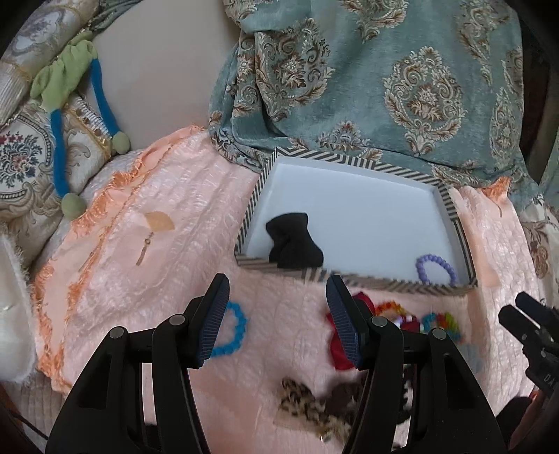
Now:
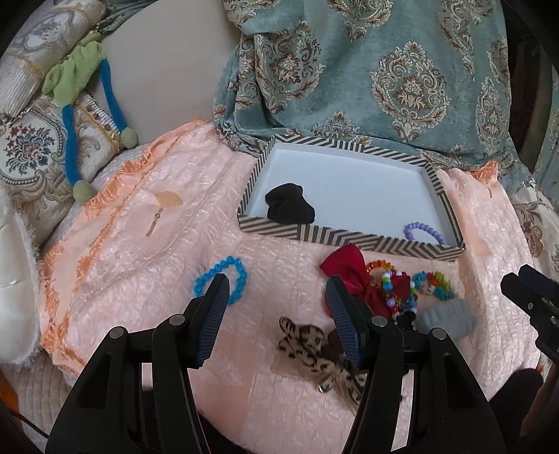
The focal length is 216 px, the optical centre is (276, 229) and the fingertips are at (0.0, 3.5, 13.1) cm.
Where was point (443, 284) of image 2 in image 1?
[452, 326]
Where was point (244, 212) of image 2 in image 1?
[242, 249]
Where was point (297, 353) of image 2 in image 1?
[300, 413]
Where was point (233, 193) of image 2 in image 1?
[230, 219]
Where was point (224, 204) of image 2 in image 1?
[220, 233]
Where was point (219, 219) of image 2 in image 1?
[214, 252]
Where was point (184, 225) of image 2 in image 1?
[176, 259]
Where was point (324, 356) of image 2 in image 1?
[328, 412]
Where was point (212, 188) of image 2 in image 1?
[207, 212]
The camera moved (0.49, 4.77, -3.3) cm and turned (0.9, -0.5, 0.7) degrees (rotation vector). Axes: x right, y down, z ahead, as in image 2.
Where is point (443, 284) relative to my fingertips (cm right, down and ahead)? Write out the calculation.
In image 1: (452, 326)
Lens distortion: too large to triangulate
Depth by eye ≈ 20.4 cm
Right of the camera ≈ 20.8 cm
Down from the camera ≈ 6.9 cm
From the fingertips = (right, down, depth) - fingertips = (20.8, 6.9, 20.4) - (0.0, 3.5, 13.1) = (20.8, 3.4, 7.3) cm
Would closing now pinch that exact spot? no
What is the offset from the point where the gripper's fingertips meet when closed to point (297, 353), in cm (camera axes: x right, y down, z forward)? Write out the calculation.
In image 1: (300, 413)
Lens distortion: too large to triangulate
Depth by eye ≈ 15.7 cm
Right of the camera ≈ 1.7 cm
Down from the camera ≈ 10.3 cm
From the fingertips = (right, down, depth) - fingertips = (1.7, 10.3, 15.7) - (0.0, 3.5, 13.1) = (1.7, 6.8, 2.6) cm
Would closing now pinch that exact spot? no
